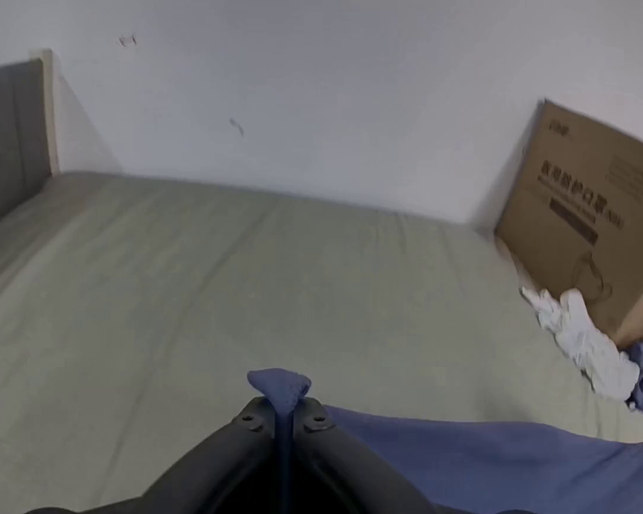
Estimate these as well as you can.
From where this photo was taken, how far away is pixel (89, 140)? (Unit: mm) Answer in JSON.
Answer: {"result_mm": 802}
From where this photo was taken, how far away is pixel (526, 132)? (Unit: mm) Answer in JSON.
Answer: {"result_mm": 936}
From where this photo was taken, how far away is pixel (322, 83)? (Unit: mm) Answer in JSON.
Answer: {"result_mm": 815}
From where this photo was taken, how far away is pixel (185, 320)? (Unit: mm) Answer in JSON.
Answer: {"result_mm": 473}
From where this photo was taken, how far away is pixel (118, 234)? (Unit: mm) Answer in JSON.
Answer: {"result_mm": 606}
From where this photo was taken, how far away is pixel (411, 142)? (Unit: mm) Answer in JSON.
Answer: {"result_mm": 930}
